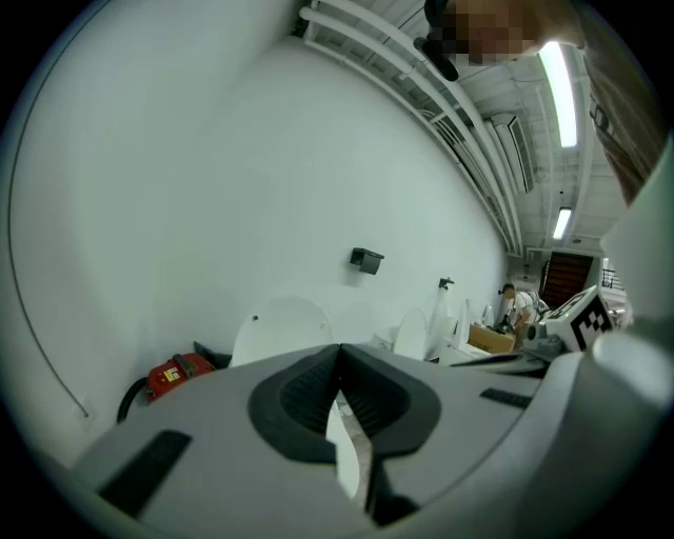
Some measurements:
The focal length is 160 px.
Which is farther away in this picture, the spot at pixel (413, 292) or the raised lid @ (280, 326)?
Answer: The spot at pixel (413, 292) is further.
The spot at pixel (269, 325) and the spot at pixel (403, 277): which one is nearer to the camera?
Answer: The spot at pixel (269, 325) is the nearer one.
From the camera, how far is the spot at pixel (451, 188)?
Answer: It's 56.1 in away.
